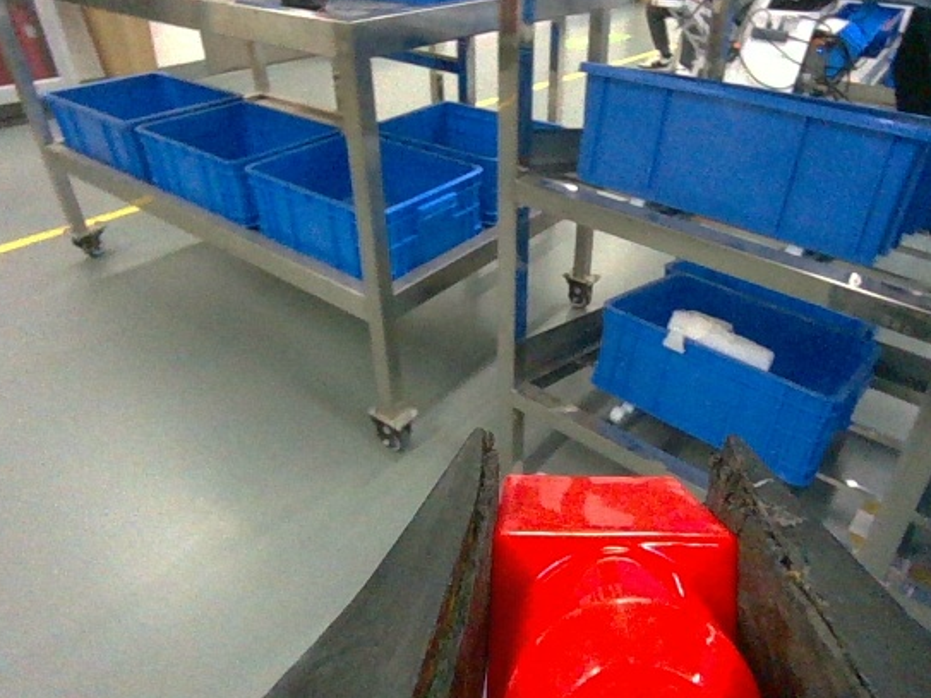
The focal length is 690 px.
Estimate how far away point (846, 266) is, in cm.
85.3
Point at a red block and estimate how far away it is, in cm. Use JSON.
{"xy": [614, 580], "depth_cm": 8.1}
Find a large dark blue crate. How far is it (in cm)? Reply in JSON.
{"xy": [446, 216], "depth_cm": 146.0}
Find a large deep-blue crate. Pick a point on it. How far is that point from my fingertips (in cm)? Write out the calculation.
Where the fingertips would meet: pixel (592, 462), depth: about 10.1 cm
Large deep-blue crate: pixel (816, 174), depth: about 85.9 cm
Forward = object depth - fingertip depth = 85.9 - 10.1 = 75.8 cm
Right of the fingertips: about 34.9 cm
Down from the fingertips: about -18.9 cm
Total distance = sqrt(forward^2 + right^2 + down^2) = sqrt(75.8^2 + 34.9^2 + (-18.9)^2) = 85.6 cm
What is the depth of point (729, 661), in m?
0.070
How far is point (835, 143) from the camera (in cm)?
83.5
